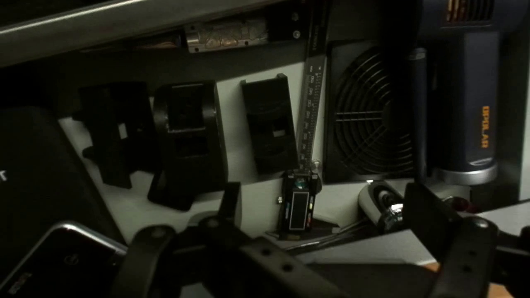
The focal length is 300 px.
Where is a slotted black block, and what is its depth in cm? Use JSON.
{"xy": [271, 128], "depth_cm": 23.9}
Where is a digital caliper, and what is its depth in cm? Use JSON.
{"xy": [299, 210], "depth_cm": 28.6}
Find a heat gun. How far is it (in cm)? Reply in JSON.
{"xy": [468, 107], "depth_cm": 22.4}
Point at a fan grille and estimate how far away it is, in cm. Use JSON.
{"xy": [364, 120], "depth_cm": 26.7}
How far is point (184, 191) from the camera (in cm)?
23.6
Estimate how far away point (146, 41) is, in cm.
22.6
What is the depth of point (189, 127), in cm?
22.2
